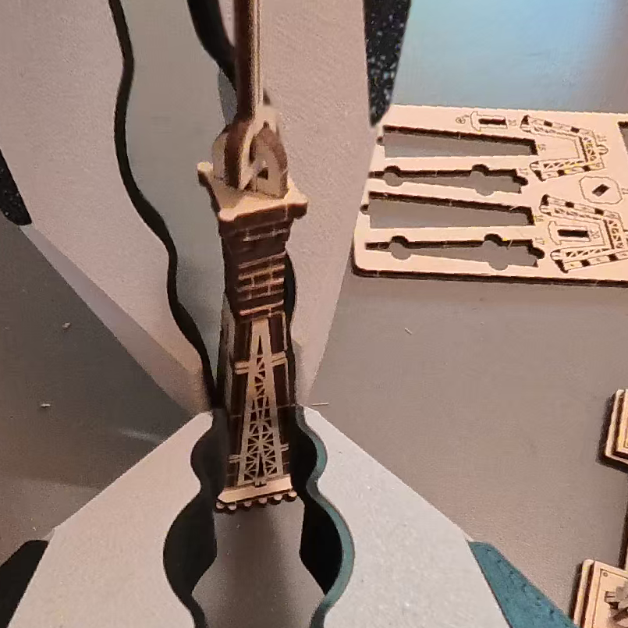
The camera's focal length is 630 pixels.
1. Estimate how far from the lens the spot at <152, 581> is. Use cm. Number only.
7.8
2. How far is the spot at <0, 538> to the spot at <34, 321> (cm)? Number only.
7.5
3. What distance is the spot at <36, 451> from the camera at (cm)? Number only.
17.3
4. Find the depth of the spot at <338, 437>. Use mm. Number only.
118
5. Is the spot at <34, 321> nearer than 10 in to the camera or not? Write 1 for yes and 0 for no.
1
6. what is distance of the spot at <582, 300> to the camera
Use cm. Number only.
23.1
